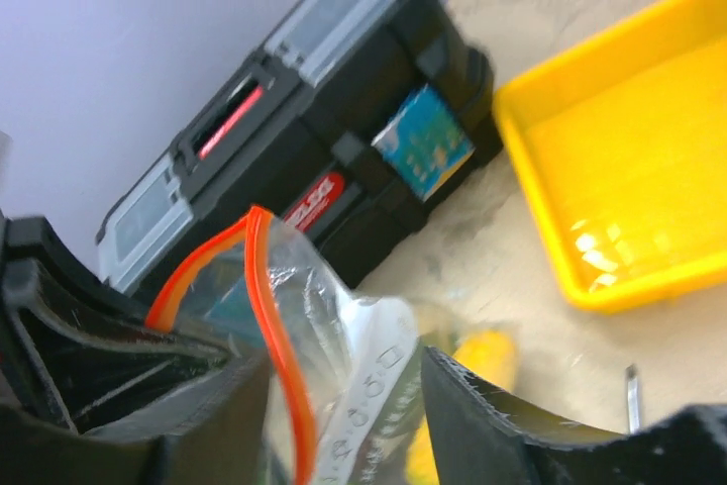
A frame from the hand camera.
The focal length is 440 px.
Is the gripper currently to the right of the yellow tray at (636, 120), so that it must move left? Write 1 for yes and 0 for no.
0
